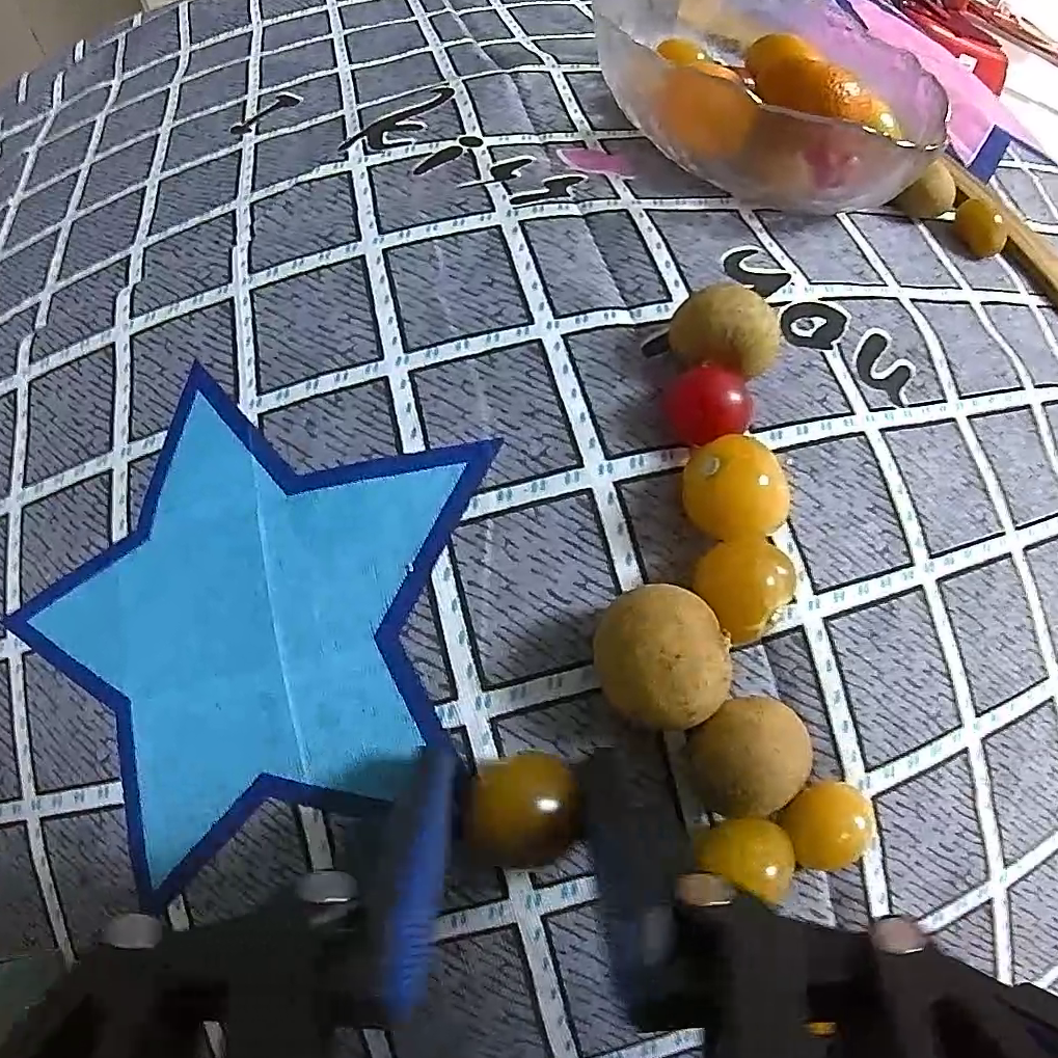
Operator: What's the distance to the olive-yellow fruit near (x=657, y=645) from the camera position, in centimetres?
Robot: 11.0 centimetres.
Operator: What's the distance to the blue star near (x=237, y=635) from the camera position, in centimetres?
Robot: 13.2 centimetres.
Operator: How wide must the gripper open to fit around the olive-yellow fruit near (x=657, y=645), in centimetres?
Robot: 2.5 centimetres.
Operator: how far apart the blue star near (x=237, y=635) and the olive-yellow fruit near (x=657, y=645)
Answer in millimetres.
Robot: 89 millimetres.
